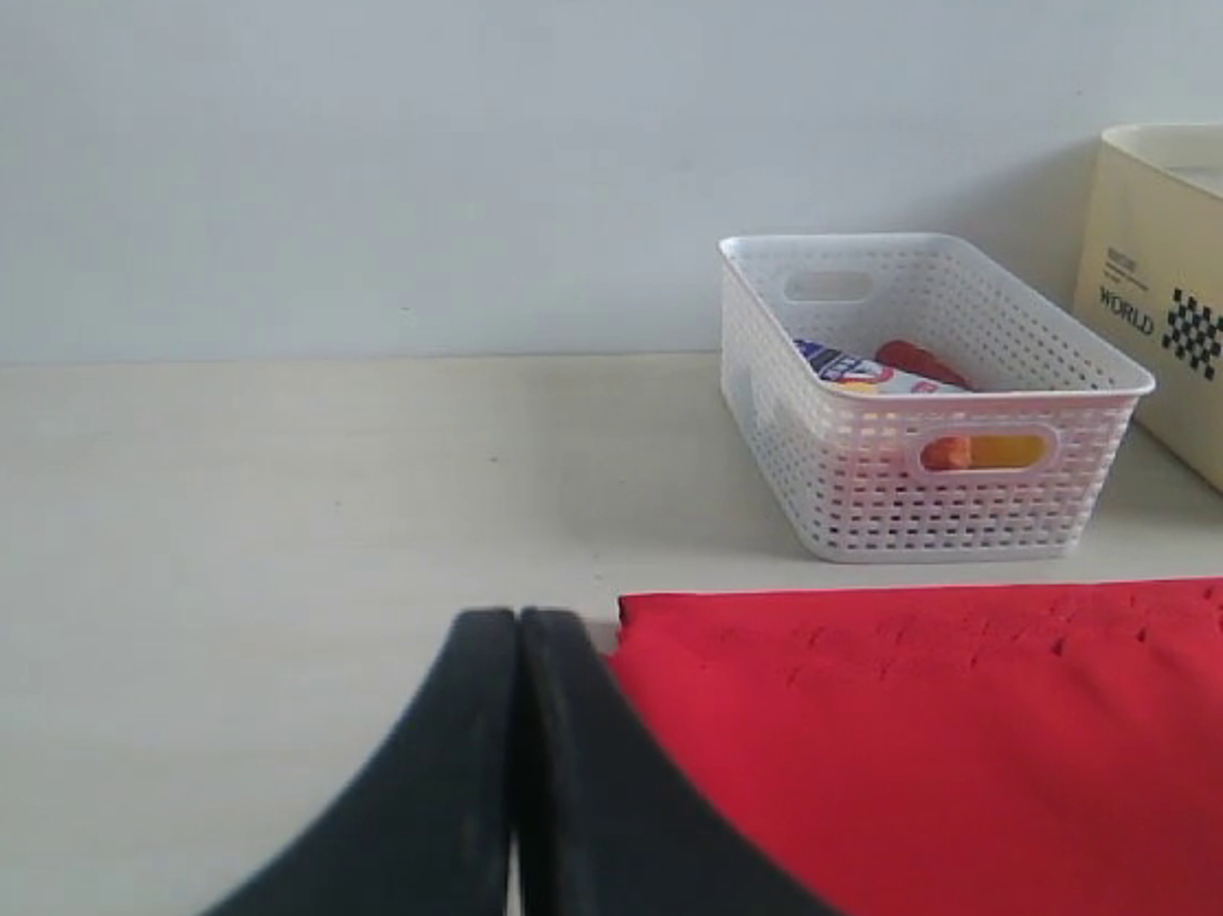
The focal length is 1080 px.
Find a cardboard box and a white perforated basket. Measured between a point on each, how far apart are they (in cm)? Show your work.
Cardboard box: pixel (1151, 255), depth ≈ 57.4 cm
White perforated basket: pixel (835, 449), depth ≈ 45.3 cm
Offset in the image plane ≈ 22.2 cm
Depth offset = 57.4 - 45.3 = 12.1 cm
Straight-line distance = sqrt(offset in the image plane^2 + depth offset^2) = sqrt(22.2^2 + 12.1^2) = 25.3 cm
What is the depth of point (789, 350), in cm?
48.7
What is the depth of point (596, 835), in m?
0.074
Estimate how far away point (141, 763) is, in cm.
38.0
